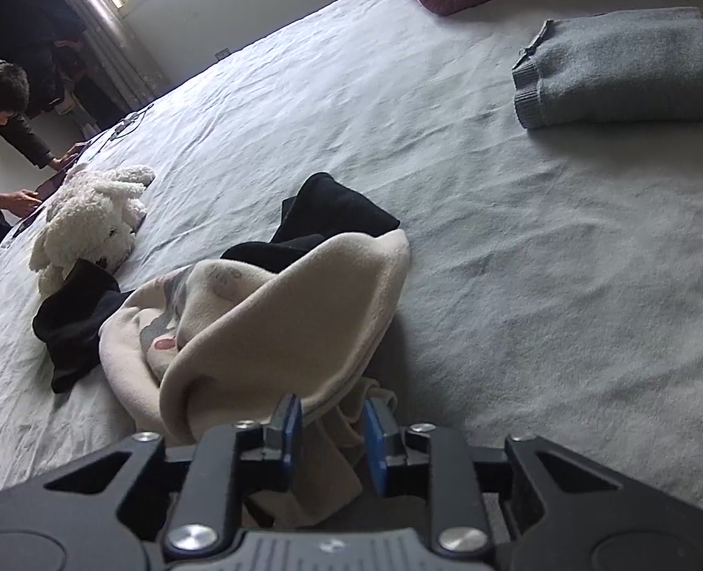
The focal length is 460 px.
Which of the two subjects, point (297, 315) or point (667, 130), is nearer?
point (297, 315)

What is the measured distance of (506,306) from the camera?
259 mm

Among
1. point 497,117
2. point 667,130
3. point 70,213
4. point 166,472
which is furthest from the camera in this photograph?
point 70,213

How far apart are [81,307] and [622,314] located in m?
0.517

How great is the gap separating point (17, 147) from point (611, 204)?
1.949 meters

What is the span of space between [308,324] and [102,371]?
0.319m

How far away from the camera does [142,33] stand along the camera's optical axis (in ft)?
7.064

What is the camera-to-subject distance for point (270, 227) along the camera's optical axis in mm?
442

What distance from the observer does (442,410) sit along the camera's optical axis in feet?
0.756

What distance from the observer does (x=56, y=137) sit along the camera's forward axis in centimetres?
217.9

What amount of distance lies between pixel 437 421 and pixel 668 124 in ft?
0.969

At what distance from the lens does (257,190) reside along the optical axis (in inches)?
20.10

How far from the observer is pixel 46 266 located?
562 mm

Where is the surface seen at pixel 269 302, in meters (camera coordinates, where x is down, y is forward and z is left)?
(0.007, 0.192, 0.034)

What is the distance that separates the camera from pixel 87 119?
2302mm

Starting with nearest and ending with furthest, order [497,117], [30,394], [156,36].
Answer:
[497,117], [30,394], [156,36]

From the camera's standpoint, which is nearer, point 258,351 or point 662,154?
point 258,351

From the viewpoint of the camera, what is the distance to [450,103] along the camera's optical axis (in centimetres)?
45.0

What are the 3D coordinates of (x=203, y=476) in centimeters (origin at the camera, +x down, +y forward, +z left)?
(3.3, 7.2, 2.5)

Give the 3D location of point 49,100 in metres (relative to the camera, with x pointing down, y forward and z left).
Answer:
(-1.015, 1.950, 1.609)

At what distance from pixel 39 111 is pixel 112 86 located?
1.507 feet

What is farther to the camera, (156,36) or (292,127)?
(156,36)

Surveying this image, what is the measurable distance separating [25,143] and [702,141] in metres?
1.989
